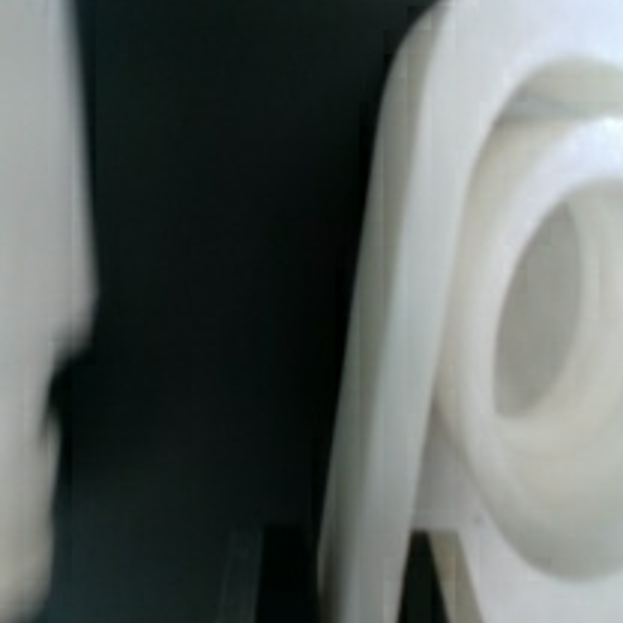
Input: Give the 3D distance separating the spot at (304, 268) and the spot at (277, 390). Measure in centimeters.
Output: 1.5 centimetres
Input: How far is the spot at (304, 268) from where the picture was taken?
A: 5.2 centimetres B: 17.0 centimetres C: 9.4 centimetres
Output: C
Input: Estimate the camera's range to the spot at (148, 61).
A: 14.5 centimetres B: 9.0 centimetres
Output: B
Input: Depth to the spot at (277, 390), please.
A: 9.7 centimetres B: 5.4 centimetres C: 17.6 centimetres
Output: A
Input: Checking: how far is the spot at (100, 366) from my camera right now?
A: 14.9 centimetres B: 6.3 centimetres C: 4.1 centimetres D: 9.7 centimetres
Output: D
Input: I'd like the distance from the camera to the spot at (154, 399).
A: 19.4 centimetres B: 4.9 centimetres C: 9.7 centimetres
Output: C
